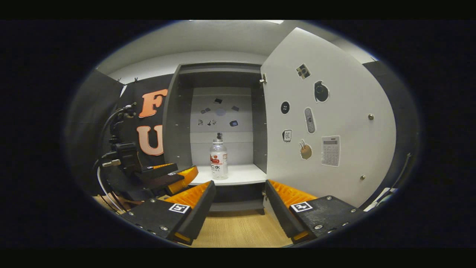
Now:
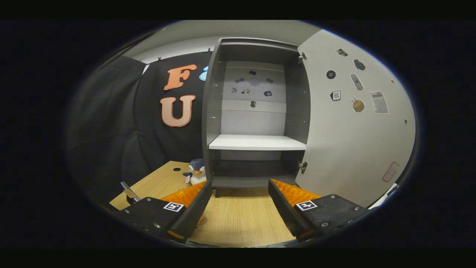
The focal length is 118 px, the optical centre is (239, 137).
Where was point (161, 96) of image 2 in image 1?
[137, 124]
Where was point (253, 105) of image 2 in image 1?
[219, 137]
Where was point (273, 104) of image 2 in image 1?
[239, 134]
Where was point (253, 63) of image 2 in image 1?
[219, 91]
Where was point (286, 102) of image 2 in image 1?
[252, 131]
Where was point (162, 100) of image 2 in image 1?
[138, 129]
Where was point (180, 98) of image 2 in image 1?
[154, 127]
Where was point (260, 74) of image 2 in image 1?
[225, 101]
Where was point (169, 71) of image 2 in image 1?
[143, 96]
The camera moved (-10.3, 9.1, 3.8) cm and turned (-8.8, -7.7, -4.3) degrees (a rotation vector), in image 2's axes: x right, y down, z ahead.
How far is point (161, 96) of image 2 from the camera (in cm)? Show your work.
Match in image 1: (137, 124)
Lens distortion: too large to triangulate
Depth by eye ≈ 79.2 cm
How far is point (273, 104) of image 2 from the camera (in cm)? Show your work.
Match in image 1: (239, 134)
Lens distortion: too large to triangulate
Depth by eye ≈ 67.8 cm
